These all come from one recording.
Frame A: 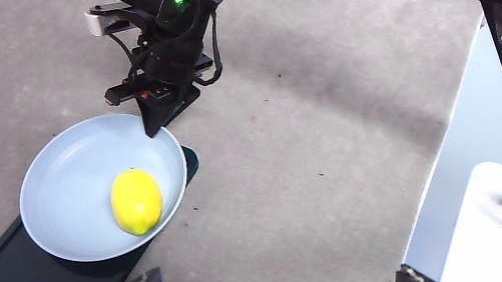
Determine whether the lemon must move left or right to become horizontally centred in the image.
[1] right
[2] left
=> 1
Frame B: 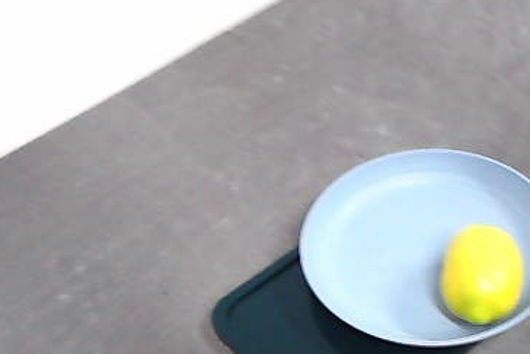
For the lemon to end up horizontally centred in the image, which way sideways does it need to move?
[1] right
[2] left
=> 2
